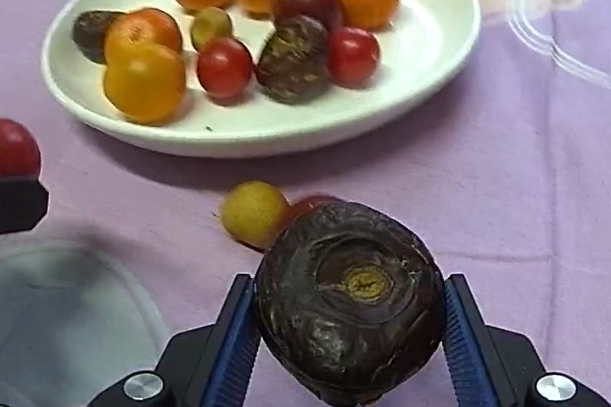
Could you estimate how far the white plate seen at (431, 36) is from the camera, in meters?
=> 0.299
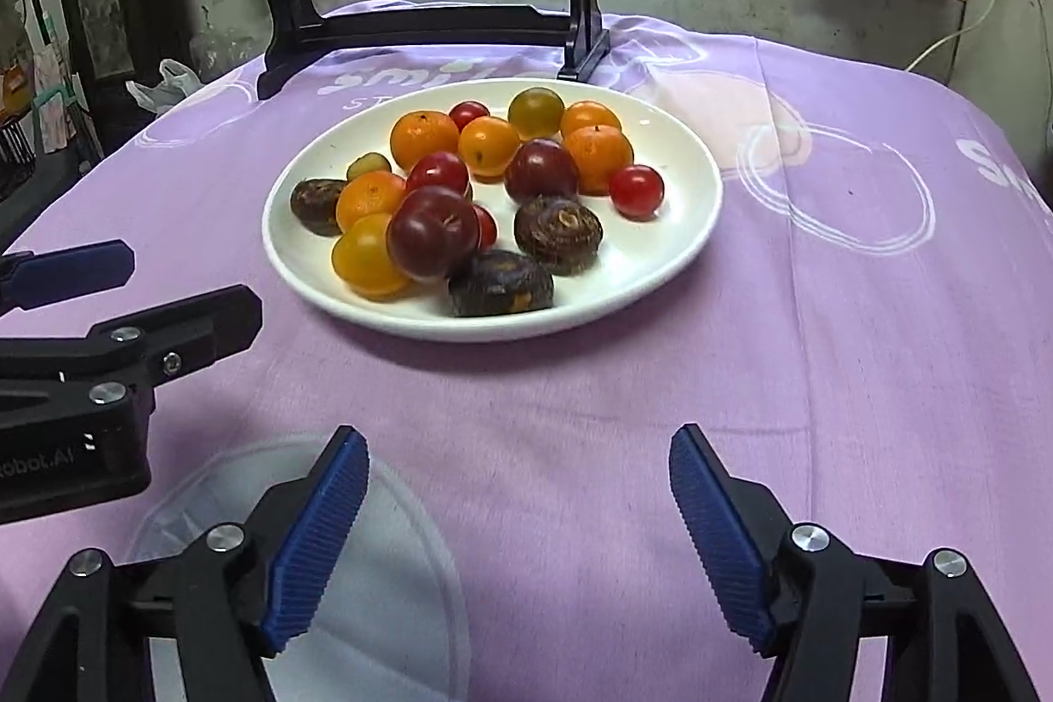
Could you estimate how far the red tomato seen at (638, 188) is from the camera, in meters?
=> 0.272
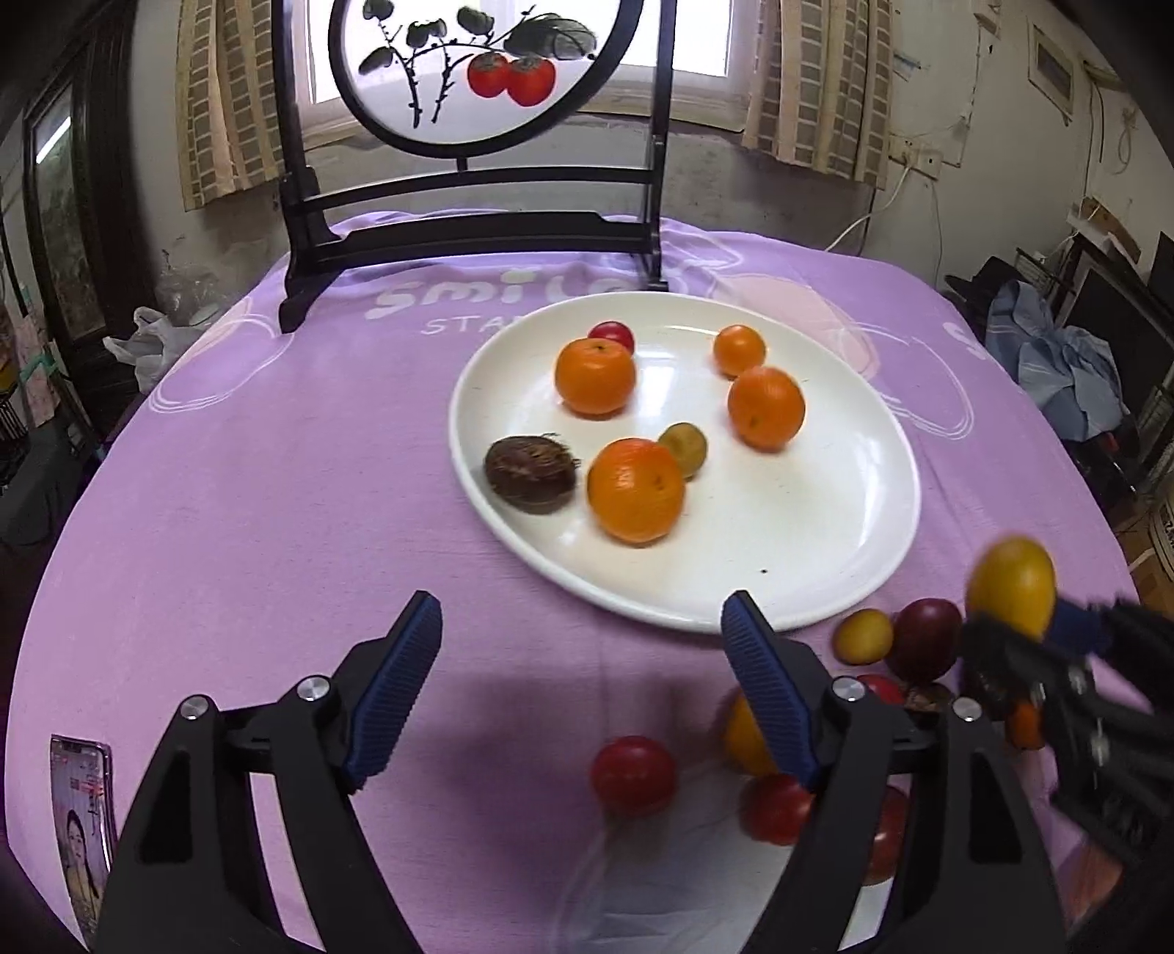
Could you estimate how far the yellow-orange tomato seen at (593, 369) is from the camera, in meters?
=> 0.232
